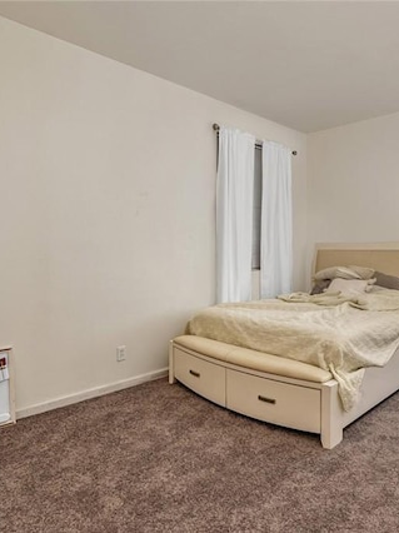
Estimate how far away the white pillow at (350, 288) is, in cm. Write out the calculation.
Edges: (328, 286), (366, 289)
True span ~ 35.9 cm
Span in pixels = sqrt((366 - 328)**2 + (289 - 286)**2) = 38 px
Focal length ~ 370 px
Distance = focal length * true span / span in pixels = 370 * 35.9 / 38 = 349.6 cm
